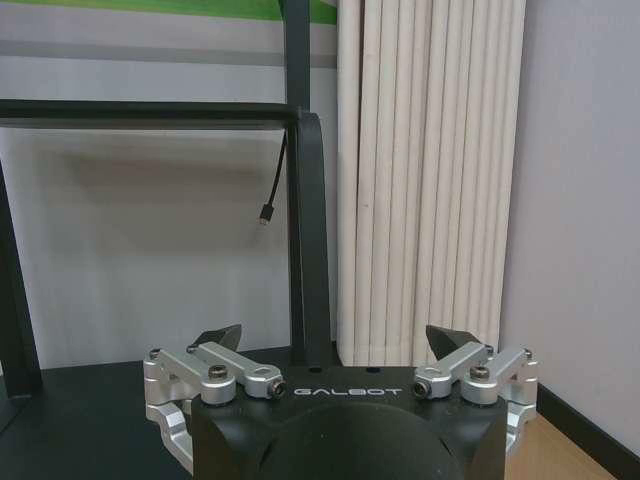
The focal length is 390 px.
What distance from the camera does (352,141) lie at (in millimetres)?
725

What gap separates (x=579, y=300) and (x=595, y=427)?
0.738 ft

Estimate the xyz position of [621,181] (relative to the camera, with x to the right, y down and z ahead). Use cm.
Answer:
(48.6, -9.7, 60.7)

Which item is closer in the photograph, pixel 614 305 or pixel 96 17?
pixel 614 305

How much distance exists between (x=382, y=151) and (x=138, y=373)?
0.649 metres

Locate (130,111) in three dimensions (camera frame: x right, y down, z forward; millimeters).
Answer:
(-231, -165, 487)

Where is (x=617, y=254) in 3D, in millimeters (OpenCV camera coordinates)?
(491, 19, 622)

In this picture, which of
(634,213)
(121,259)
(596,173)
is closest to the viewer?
(634,213)

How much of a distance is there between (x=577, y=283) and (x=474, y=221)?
21.4cm

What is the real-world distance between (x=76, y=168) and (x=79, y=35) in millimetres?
239

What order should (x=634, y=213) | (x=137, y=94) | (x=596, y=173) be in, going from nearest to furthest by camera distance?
(x=634, y=213)
(x=596, y=173)
(x=137, y=94)

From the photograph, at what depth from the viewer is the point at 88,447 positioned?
587 millimetres

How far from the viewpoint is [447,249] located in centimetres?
79.8

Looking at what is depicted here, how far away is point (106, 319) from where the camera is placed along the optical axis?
0.828 metres

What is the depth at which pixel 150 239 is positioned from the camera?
811 mm

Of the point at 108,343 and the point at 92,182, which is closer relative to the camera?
the point at 92,182

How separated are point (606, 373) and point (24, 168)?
1.111m

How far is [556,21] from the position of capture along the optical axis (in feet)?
2.269

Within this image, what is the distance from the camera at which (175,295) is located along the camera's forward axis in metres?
0.849

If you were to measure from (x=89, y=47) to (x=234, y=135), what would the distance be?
297 mm

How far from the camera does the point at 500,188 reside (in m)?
0.795

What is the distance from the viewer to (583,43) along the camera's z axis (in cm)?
64.8

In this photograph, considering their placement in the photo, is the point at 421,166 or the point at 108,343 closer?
the point at 421,166
